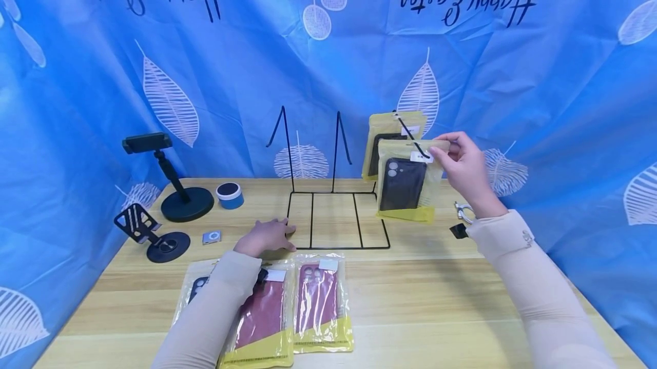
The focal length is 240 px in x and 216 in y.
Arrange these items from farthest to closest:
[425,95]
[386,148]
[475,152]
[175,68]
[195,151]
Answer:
[195,151]
[425,95]
[175,68]
[386,148]
[475,152]

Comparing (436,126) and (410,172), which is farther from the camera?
(436,126)

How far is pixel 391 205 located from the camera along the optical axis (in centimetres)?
50.5

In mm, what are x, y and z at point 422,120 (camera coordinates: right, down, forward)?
(202, -155, 517)

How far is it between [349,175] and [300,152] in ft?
0.620

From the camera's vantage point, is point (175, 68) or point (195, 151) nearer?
point (175, 68)

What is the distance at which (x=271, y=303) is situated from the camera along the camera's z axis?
455 mm

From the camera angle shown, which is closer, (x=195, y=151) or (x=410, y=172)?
(x=410, y=172)

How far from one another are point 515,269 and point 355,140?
476 millimetres

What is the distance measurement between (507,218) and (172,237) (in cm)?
67.7

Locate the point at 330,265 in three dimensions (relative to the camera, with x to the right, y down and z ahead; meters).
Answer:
(0.004, 0.197, 0.524)

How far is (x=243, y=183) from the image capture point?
74.3cm

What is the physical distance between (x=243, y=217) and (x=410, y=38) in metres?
0.614

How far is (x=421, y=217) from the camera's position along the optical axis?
0.499 m

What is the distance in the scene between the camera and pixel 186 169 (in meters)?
0.754

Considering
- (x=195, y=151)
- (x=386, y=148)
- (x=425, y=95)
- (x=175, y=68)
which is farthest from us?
(x=195, y=151)

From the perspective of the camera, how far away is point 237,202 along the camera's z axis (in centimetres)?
65.5

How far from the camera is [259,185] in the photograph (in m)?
0.742

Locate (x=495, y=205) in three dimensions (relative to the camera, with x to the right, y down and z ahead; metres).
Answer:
(0.259, 0.035, 0.370)

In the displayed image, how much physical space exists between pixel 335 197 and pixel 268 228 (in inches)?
10.78

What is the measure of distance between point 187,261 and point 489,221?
1.976 ft

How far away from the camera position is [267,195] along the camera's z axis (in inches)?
27.83

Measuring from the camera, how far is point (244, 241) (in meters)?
0.437
